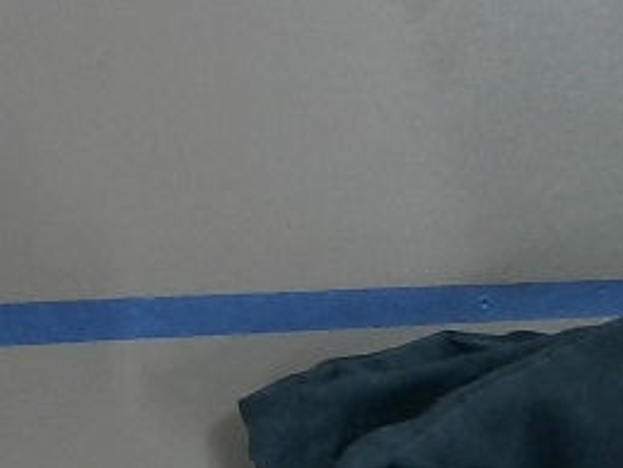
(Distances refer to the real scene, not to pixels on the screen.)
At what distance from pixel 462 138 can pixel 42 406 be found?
128mm

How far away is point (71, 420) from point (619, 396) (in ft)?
0.44

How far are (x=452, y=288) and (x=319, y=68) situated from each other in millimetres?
69

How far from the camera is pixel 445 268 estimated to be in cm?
29.9

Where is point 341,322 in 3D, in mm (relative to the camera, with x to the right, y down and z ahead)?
(8, 22, 289)

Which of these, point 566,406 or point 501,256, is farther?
point 501,256

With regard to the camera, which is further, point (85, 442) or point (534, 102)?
point (534, 102)

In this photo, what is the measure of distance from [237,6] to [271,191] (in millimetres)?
52

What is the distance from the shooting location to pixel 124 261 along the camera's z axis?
28.0 cm

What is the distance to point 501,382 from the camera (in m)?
0.28

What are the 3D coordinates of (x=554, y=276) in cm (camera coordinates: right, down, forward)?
(6.6, 1.1, 30.5)

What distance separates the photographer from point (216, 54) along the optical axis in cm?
29.5

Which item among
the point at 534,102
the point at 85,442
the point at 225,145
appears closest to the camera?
the point at 85,442

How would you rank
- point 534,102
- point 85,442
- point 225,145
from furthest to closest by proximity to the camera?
1. point 534,102
2. point 225,145
3. point 85,442

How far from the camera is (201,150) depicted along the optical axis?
289 millimetres

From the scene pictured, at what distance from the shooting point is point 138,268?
0.28 m

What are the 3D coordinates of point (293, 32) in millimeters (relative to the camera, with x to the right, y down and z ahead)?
(-5, -55, 302)

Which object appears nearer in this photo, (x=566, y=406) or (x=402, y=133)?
(x=566, y=406)

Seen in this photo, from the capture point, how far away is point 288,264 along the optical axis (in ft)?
0.95

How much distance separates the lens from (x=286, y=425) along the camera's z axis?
0.27 meters

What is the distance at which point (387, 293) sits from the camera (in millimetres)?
294

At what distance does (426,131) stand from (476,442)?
0.09m

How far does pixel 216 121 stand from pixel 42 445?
3.50 inches
